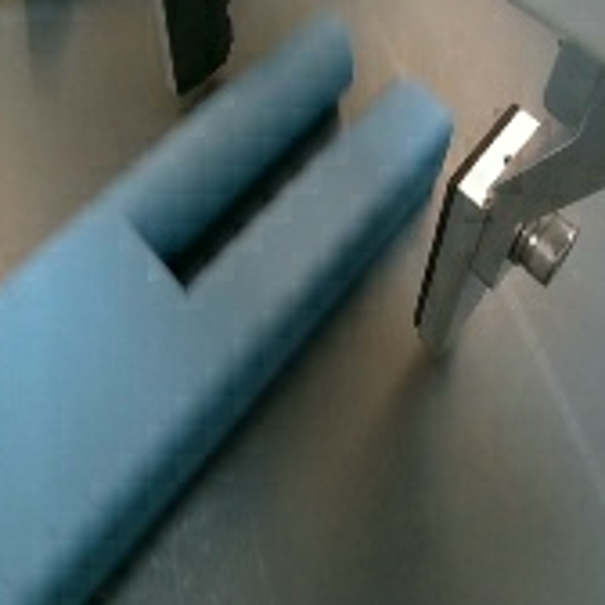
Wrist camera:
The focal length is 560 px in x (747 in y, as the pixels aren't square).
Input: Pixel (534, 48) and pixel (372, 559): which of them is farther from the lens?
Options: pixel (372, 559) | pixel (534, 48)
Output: pixel (534, 48)
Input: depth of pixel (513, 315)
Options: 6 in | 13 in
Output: 6 in
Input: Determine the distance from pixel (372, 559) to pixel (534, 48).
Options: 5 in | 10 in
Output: 5 in
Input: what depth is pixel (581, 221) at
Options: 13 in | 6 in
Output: 6 in
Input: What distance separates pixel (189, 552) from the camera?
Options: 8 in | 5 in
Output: 5 in
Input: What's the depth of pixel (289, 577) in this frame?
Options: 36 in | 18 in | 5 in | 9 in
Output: 5 in
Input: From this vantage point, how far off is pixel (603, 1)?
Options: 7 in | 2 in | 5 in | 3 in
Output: 2 in
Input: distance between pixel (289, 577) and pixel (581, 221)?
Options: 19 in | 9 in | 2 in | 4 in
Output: 4 in
